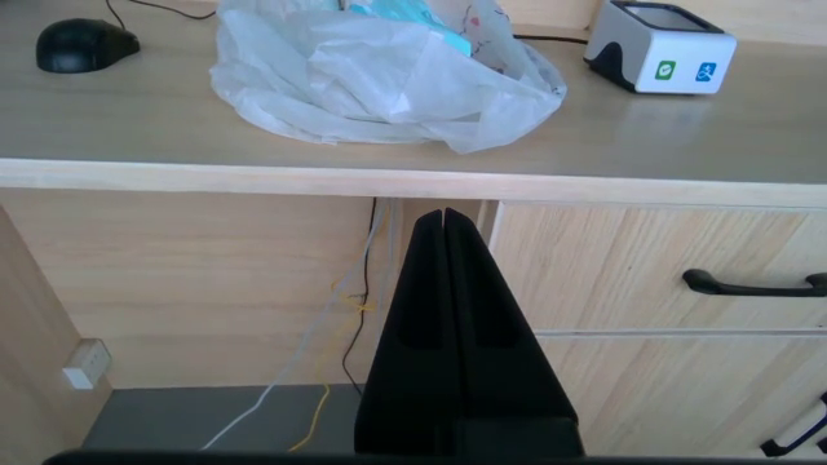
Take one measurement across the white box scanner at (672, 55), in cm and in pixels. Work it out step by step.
True size: about 13.8 cm
Edges: (594, 27), (725, 74)
Size in pixels = sqrt((725 - 594)^2 + (74 - 27)^2) = 139 px
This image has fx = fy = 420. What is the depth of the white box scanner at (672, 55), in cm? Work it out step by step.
Distance = focal length * true size / size in pixels = 420 * 13.8 / 139 = 41.7 cm
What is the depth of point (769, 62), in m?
0.476
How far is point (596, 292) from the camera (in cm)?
34.9
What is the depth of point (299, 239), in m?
0.858
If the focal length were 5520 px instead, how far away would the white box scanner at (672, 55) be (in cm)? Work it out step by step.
Distance = focal length * true size / size in pixels = 5520 * 13.8 / 139 = 548.0 cm
